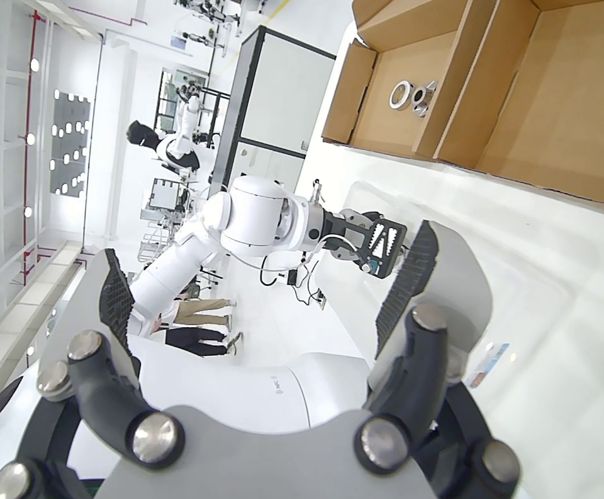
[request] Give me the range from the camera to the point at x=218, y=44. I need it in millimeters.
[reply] 5011 millimeters
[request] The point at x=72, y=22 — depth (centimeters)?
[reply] 430.6 centimeters
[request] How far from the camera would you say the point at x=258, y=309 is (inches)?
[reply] 131.8 inches
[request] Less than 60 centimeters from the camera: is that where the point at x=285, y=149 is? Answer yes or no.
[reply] no
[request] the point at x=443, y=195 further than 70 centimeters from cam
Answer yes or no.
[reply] no
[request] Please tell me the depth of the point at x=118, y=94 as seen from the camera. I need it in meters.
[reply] 5.067 meters
